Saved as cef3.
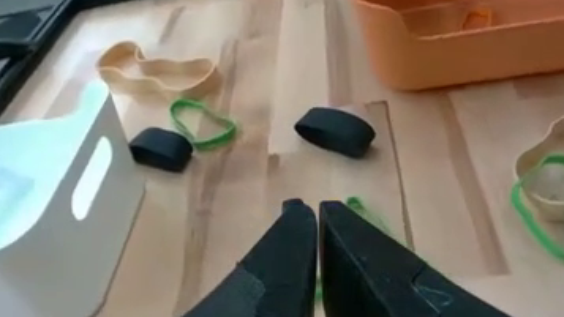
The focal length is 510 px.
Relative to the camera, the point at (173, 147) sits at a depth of 360 millimetres.
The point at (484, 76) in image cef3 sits 357 millimetres from the camera.
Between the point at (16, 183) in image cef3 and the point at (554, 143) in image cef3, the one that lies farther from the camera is the point at (16, 183) in image cef3.
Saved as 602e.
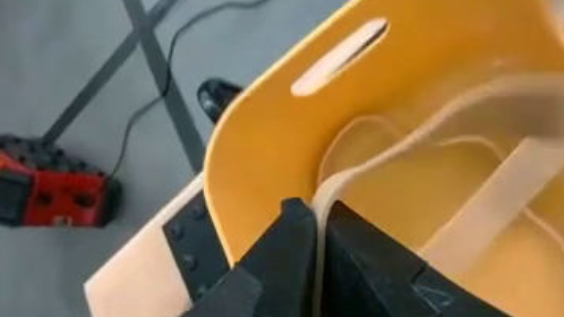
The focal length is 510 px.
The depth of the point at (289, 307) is 63 millimetres.
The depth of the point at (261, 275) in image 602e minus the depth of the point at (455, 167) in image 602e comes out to -149 millimetres.
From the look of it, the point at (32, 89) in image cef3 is 504 millimetres from the camera.
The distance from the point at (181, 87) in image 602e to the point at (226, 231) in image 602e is 1393 millimetres.
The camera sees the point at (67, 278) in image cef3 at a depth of 263 millimetres.
